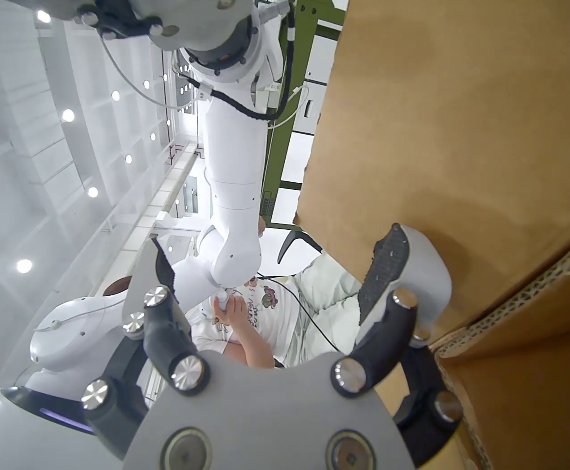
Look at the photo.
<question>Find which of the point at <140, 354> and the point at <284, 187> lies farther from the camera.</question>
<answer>point at <284, 187></answer>
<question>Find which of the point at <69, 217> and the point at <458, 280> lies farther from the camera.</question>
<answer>point at <69, 217></answer>
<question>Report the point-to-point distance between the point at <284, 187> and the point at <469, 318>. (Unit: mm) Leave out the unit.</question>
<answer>986</answer>
